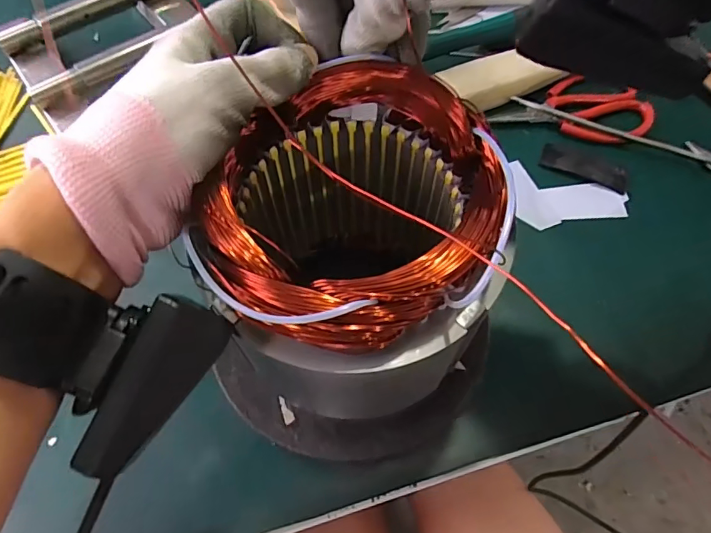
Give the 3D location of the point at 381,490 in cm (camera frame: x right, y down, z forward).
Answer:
(1.7, 14.2, 31.3)

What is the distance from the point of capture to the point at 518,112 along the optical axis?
44.6 cm

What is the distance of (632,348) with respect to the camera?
1.142 feet

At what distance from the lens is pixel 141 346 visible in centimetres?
18.4

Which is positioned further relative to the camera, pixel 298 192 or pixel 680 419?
pixel 680 419

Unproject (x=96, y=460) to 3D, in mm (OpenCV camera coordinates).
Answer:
(-95, 71, 180)

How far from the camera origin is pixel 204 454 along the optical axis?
1.072 ft

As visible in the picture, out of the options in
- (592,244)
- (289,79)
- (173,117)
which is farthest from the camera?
(592,244)

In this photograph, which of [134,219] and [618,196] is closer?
[134,219]

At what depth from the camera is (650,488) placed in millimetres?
986

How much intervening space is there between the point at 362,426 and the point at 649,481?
949 millimetres

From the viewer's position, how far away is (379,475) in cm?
31.4

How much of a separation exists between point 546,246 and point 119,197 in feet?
1.05

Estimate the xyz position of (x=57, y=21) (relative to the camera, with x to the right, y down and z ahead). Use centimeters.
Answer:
(-28.5, -23.4, 46.5)

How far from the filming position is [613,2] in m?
0.18

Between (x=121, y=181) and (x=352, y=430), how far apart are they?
0.21 m

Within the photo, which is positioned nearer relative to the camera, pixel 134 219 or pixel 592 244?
pixel 134 219

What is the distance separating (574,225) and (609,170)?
60 mm

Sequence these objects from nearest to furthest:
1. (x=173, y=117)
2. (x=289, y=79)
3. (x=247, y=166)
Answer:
(x=173, y=117), (x=289, y=79), (x=247, y=166)

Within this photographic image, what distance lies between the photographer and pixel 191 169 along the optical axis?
0.19 m

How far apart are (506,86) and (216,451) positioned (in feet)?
1.24

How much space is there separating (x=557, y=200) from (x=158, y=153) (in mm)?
333

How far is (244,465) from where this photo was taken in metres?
0.33
